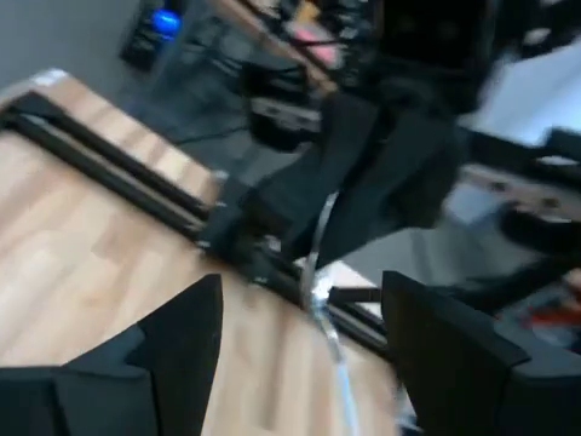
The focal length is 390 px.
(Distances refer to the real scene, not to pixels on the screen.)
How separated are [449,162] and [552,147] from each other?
39 mm

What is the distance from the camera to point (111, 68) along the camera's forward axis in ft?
7.439

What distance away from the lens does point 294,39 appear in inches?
72.51

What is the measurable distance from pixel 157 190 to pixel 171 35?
2.174 meters

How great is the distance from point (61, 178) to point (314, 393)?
1.529 feet

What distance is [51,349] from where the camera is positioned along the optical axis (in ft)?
1.233

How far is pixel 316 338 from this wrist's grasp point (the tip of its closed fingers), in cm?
56.2

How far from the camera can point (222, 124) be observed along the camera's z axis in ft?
8.134

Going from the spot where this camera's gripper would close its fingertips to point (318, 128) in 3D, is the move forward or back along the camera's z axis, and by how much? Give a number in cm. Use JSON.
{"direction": "forward", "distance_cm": 7.5}

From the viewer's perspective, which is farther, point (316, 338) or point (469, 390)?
point (316, 338)

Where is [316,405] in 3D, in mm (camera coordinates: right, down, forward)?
(36, 264, 553)

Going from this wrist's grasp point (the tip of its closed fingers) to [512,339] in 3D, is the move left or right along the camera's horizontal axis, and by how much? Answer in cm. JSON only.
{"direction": "right", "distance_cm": 3.5}

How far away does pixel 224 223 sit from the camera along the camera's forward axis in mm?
624

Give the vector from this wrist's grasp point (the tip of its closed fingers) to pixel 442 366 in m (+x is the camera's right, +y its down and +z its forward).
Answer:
(0.026, 0.008, -0.033)

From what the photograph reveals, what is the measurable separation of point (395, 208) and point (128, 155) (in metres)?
0.543

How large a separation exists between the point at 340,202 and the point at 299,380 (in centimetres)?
46.7

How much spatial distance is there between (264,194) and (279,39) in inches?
55.57

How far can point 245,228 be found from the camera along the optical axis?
1.957 feet

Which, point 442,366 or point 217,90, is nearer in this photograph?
point 442,366

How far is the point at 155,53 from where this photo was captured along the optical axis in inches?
95.67

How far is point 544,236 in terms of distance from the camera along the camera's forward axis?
194mm

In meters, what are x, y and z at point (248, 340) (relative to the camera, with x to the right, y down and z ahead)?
(-0.060, 0.173, 0.548)

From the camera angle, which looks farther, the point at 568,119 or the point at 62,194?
the point at 568,119

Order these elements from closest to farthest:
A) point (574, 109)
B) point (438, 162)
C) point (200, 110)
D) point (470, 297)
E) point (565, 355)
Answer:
1. point (565, 355)
2. point (438, 162)
3. point (470, 297)
4. point (200, 110)
5. point (574, 109)

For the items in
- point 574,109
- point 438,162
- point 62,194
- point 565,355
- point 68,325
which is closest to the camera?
point 565,355

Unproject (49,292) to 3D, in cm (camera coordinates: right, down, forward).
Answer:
(-26.5, 8.1, 41.0)

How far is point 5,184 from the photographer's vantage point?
454mm
